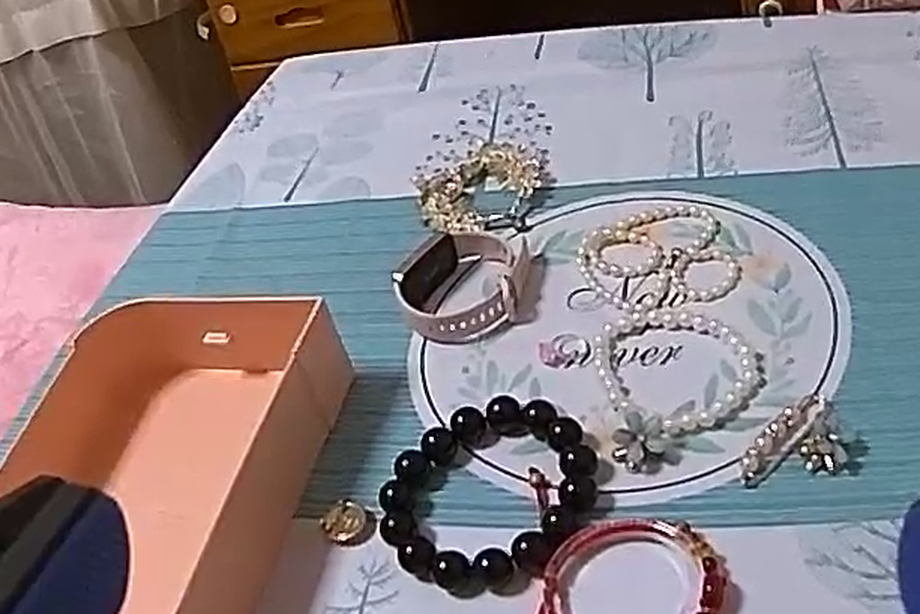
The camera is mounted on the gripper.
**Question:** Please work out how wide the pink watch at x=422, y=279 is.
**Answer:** 6.6 cm

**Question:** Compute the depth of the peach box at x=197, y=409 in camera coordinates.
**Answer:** 42.3 cm

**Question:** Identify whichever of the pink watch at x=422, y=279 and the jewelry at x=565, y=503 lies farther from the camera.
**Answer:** the pink watch

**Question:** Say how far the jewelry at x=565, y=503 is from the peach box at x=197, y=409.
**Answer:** 19.4 cm

